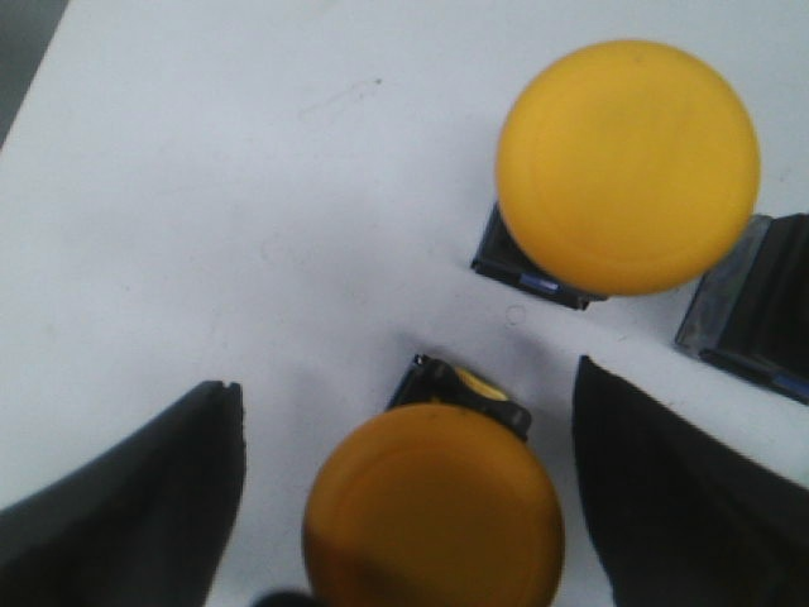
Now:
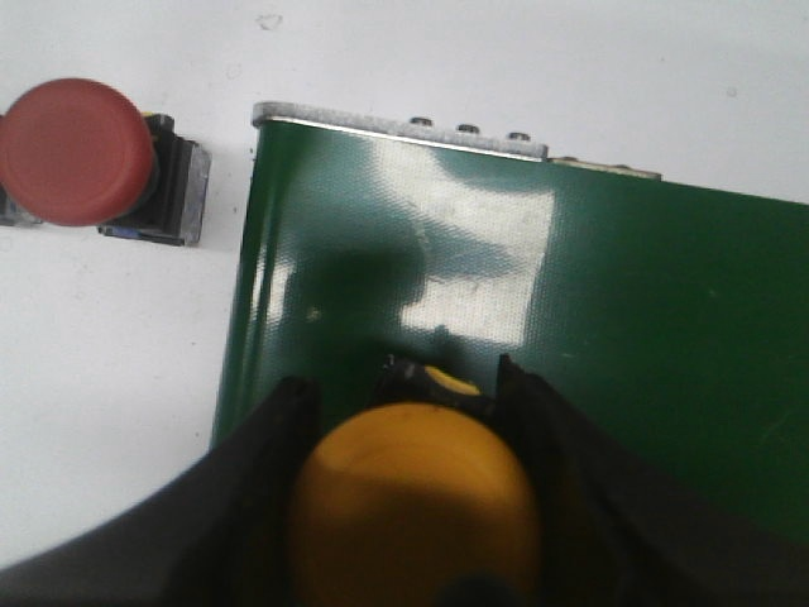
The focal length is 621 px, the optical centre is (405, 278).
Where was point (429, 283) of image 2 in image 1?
out of view
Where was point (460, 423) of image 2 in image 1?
moved
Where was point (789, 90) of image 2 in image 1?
out of view
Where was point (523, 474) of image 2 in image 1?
on the gripper
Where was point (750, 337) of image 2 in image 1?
out of view
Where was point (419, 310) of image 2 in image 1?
out of view
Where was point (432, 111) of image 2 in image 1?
out of view
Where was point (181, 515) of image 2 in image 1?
on the gripper
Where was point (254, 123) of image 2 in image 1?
out of view
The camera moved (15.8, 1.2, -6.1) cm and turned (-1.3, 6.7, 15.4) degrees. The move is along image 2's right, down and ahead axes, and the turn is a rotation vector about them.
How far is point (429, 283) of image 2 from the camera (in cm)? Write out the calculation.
Same point in image 1: out of view, so can't triangulate
Depth: about 16.8 cm
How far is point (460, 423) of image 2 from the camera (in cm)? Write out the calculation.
Same point in image 1: it moved, so can't triangulate
Depth: about 10.1 cm
